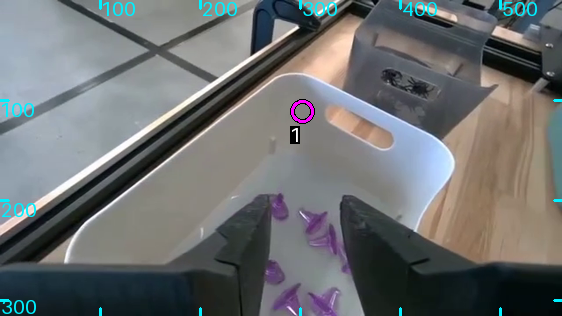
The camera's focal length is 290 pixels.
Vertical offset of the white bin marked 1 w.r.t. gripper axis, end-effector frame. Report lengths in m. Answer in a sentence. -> In gripper coordinates, the vertical delta from the gripper's pointing axis to the white bin marked 1 is 0.013 meters up.
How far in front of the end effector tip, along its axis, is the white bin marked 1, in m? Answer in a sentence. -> The remaining forward travel before the fingers are even with the white bin marked 1 is 0.141 meters.
